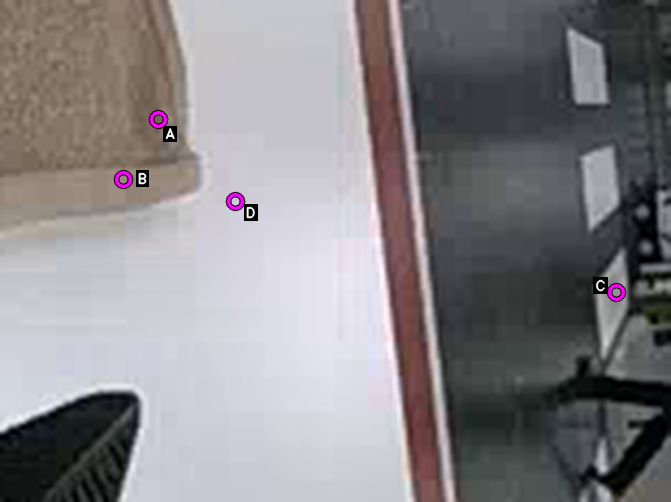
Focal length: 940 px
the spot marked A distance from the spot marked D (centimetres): 8.5
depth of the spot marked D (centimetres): 46.8
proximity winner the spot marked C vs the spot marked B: spot marked B
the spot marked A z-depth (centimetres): 39.2
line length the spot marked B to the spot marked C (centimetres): 746.9
